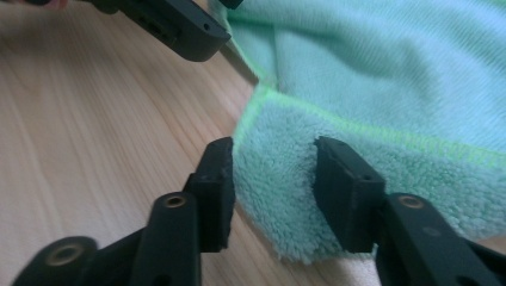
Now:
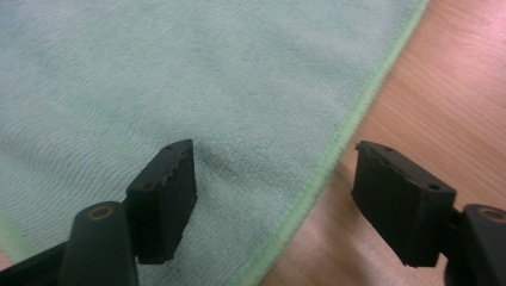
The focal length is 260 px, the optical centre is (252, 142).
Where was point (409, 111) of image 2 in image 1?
out of view
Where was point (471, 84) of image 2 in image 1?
out of view
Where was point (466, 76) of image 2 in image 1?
out of view
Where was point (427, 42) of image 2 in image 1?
out of view
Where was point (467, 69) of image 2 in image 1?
out of view
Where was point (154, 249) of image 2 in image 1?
on the gripper
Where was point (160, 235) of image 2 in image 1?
on the gripper
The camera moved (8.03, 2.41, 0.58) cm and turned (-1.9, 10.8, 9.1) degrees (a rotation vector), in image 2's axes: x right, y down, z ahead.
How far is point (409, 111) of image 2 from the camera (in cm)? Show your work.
In image 1: out of view, so can't triangulate
Depth ≈ 12.4 cm
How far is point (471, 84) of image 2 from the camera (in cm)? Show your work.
In image 1: out of view, so can't triangulate
Depth ≈ 13.1 cm
